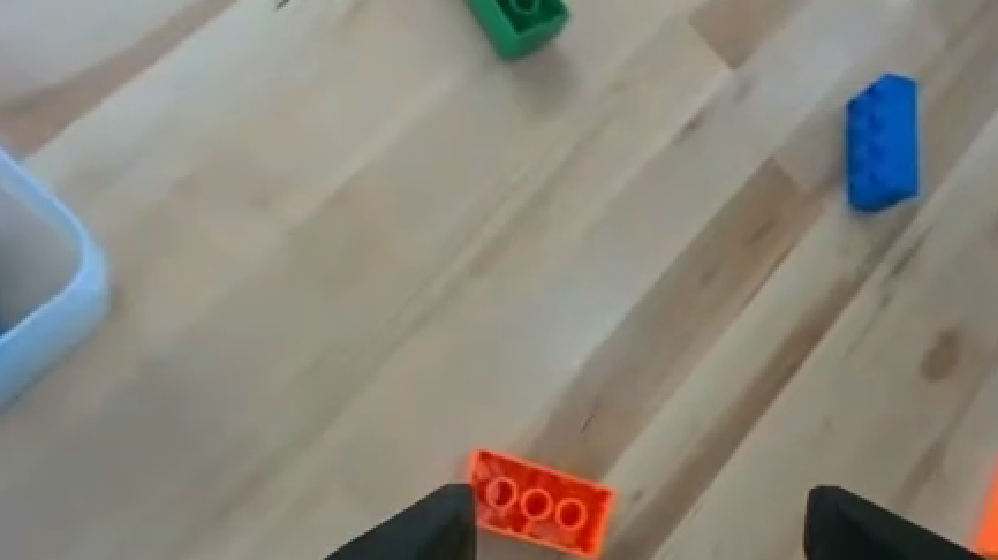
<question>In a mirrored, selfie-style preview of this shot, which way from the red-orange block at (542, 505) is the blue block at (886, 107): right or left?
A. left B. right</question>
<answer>A. left</answer>
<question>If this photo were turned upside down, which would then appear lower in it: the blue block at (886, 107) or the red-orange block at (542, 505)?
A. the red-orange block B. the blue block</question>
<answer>B. the blue block</answer>
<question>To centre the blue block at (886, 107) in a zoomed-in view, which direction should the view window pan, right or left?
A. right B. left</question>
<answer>A. right</answer>
